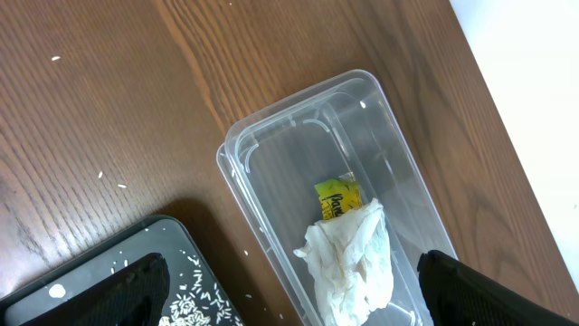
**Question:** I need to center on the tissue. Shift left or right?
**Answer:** Right, as far as I can tell.

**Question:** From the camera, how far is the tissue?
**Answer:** 0.297 m.

